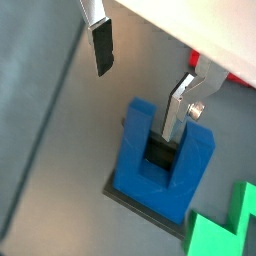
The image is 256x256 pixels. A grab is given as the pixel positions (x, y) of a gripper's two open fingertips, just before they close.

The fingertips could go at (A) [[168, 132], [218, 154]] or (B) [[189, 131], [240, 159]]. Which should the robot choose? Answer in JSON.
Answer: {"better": "A", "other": "finger_hits_object"}

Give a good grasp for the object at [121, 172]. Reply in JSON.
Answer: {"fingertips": [[160, 153], [219, 166]]}

